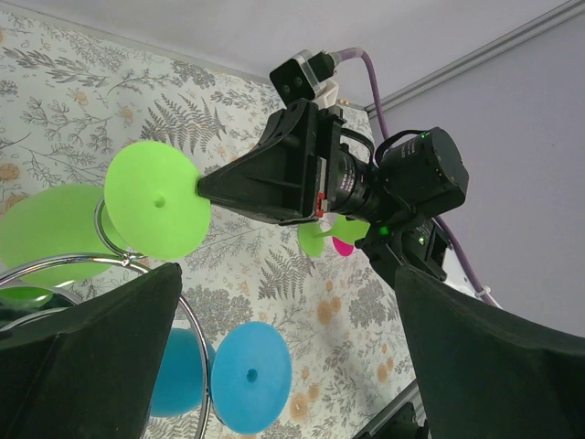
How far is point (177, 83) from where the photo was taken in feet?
1.848

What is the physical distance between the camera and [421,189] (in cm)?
31.0

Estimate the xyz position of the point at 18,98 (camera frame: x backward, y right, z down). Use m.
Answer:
(-0.401, -0.315, -0.143)

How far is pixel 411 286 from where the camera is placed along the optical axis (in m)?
0.130

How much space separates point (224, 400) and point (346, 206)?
7.45 inches

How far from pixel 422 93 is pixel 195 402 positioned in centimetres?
91.1

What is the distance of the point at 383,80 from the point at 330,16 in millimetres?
337

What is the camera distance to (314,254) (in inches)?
27.65

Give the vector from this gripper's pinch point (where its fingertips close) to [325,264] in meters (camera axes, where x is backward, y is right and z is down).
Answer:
(-0.572, 0.066, 0.063)

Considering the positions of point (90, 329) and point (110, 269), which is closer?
point (90, 329)

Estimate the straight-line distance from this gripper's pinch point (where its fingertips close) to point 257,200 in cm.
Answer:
12.8

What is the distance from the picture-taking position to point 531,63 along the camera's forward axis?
784mm

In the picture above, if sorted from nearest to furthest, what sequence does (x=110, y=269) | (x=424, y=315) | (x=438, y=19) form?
(x=424, y=315)
(x=110, y=269)
(x=438, y=19)

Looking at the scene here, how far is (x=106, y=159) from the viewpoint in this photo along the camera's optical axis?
456 millimetres

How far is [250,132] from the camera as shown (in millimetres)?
655

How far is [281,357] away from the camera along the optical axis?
277mm

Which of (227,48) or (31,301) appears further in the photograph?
(227,48)

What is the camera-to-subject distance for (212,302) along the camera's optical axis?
51.8 centimetres

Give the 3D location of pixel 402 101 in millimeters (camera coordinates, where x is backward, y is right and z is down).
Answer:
(-976, 297, -339)

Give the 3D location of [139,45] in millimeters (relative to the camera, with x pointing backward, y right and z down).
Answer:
(-530, -234, -269)

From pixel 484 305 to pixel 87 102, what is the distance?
0.512m

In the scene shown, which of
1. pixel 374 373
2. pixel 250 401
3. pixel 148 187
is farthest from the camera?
pixel 374 373

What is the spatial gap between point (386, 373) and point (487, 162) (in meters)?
0.556

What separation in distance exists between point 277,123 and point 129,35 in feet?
1.211

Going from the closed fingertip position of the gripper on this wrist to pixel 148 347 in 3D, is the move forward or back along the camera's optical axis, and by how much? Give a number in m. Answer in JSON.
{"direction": "back", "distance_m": 0.032}

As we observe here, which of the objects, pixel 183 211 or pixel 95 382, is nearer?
pixel 95 382

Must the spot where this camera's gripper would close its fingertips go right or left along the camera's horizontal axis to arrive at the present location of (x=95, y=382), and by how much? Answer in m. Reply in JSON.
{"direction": "left", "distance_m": 0.045}
